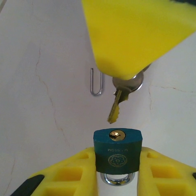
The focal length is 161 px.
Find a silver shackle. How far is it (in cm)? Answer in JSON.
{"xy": [114, 180], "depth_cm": 9.0}
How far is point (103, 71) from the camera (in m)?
0.068
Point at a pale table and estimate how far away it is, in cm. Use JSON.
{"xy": [34, 106], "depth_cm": 30.4}
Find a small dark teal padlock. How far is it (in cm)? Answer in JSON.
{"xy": [117, 152], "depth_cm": 7.9}
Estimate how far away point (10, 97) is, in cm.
33.5
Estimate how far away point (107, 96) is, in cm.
25.5
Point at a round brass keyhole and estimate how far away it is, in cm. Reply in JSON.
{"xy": [116, 135], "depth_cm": 8.2}
